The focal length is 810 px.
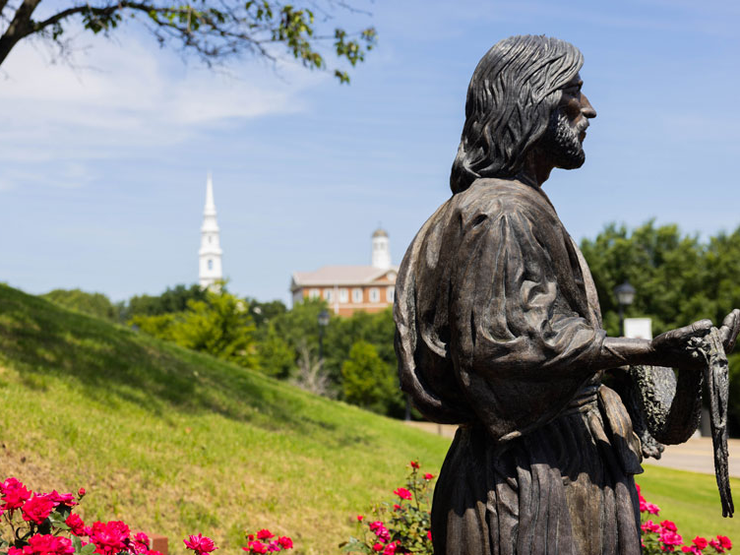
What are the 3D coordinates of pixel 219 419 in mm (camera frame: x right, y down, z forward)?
(-1945, 1844, 10528)

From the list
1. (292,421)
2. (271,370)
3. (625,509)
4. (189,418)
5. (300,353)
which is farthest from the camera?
(300,353)

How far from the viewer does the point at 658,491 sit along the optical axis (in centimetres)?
1465

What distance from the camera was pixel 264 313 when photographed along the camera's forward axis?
2963 inches

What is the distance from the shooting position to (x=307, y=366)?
1481 inches

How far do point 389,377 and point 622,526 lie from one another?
164 ft

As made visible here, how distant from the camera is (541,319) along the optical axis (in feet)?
7.09

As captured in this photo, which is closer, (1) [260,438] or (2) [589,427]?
(2) [589,427]

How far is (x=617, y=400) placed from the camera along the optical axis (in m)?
2.53

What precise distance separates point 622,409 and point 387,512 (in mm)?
6257

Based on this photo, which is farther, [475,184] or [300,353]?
[300,353]

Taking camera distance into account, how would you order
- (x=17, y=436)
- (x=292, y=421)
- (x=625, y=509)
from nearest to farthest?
(x=625, y=509), (x=17, y=436), (x=292, y=421)

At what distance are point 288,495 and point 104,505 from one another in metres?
2.09

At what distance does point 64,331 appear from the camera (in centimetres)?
1231

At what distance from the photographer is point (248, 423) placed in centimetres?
1111

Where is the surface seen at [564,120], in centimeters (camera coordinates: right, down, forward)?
(60, -49, 251)

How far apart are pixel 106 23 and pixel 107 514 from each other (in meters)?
6.59

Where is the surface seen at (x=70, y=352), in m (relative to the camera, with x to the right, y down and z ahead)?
(-4.05, 1.02, 11.00)

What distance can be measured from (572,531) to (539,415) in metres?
0.34

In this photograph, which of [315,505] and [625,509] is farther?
[315,505]

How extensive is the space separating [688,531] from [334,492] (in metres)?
4.57

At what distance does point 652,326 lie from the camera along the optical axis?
35143 mm

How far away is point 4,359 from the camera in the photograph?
31.3 ft
